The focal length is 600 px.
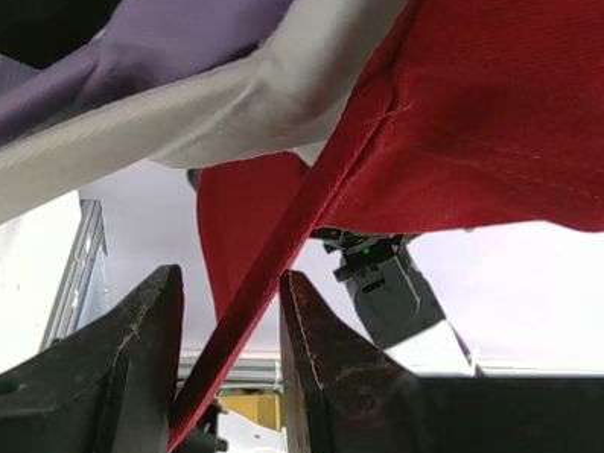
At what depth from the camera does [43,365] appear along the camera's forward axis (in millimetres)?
83

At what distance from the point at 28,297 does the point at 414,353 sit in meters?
0.302

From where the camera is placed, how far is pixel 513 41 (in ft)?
0.340

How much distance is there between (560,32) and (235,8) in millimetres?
55

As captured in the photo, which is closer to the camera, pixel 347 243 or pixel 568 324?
pixel 347 243

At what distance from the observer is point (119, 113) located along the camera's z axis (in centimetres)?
11.4

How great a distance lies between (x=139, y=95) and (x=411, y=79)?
0.170ft

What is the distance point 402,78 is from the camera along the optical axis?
10.6 cm

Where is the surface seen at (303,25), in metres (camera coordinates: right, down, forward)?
(0.000, -0.034, 0.099)

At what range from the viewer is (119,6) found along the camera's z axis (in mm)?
100

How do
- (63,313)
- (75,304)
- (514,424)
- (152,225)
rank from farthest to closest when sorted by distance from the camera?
(152,225), (75,304), (63,313), (514,424)

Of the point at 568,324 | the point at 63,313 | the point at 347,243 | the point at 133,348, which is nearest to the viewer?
the point at 133,348

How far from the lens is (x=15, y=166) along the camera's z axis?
0.123m

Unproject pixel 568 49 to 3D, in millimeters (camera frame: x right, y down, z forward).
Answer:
(45, -30, 105)

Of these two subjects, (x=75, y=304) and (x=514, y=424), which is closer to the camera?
(x=514, y=424)

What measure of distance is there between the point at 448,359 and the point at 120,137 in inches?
15.79

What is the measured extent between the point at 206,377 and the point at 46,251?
1.383ft

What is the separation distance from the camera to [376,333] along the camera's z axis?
44.8cm

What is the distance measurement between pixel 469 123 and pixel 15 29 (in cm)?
9.4

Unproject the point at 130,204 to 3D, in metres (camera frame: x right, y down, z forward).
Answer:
(-0.205, -0.026, 0.697)

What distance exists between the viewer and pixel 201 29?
4.06 inches

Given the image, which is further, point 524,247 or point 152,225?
point 524,247

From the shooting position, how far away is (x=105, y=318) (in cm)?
10.4
